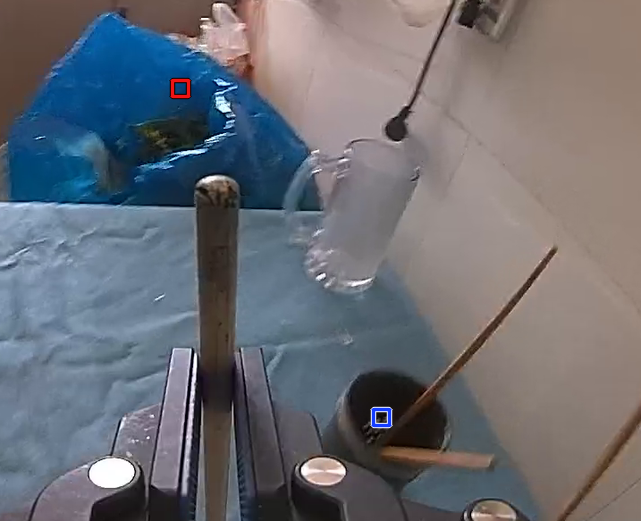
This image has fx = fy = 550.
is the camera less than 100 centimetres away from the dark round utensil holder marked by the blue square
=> yes
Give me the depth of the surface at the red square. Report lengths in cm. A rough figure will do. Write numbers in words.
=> eighty centimetres
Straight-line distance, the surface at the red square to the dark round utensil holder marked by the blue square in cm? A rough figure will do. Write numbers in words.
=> sixty-two centimetres
